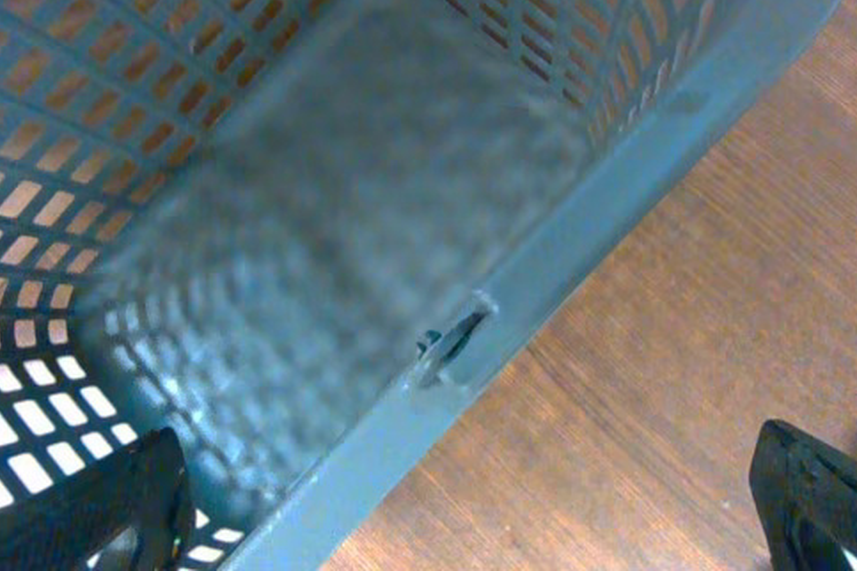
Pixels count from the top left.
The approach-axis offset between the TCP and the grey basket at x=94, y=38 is 255 millimeters.
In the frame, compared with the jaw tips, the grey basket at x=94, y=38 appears higher.
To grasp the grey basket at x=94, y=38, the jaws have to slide left.
